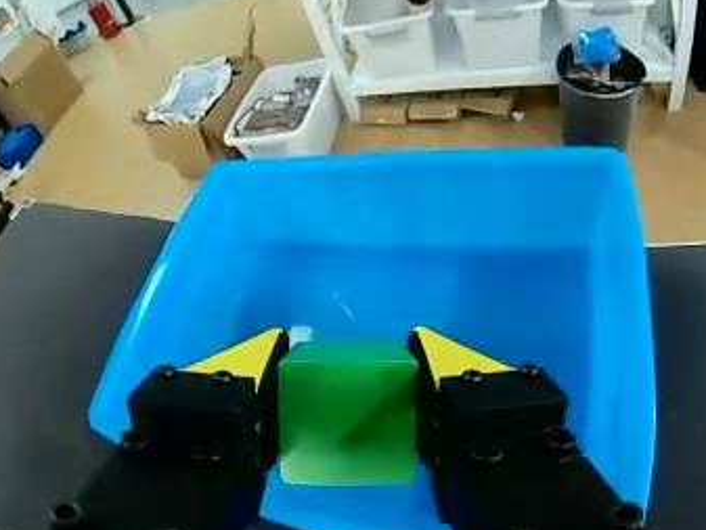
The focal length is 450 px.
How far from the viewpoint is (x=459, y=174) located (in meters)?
0.20

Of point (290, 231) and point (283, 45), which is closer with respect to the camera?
point (290, 231)

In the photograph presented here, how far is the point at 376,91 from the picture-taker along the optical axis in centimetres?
139.4

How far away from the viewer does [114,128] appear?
82.12 inches

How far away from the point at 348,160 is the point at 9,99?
3260 mm

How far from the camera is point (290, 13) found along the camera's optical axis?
221.8cm

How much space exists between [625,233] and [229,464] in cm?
15.3

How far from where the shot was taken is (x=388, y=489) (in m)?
0.19

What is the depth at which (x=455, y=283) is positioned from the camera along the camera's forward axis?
0.24 meters

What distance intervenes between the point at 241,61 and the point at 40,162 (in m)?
1.68

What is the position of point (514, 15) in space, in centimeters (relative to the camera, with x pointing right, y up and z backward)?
(44.7, 66.6, -101.5)

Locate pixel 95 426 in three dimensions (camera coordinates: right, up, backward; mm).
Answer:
(-117, -80, -171)

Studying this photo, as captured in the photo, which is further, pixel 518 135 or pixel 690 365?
pixel 518 135

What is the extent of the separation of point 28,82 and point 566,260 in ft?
10.77

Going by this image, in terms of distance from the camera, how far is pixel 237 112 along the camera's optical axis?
1451mm

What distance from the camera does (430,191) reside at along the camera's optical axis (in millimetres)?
214

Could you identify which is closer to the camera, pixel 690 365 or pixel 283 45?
pixel 690 365

